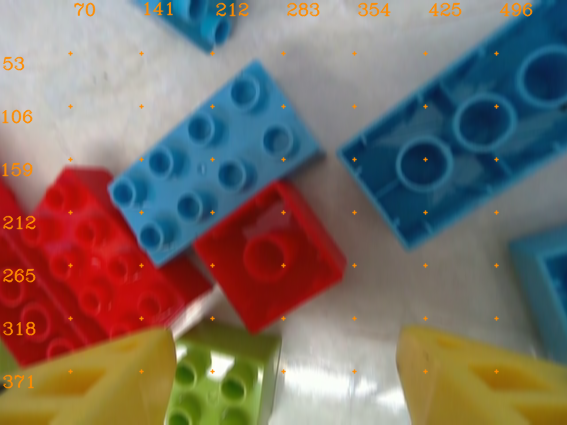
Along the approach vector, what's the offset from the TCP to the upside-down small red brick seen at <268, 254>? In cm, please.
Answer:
Roughly 1.8 cm
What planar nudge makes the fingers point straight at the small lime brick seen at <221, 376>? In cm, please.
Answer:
Left 1.9 cm, then down 2.0 cm
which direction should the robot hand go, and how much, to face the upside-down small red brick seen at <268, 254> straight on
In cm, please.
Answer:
Left 0.5 cm, then up 1.7 cm
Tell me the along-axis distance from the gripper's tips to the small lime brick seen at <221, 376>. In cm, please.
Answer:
Roughly 0.6 cm
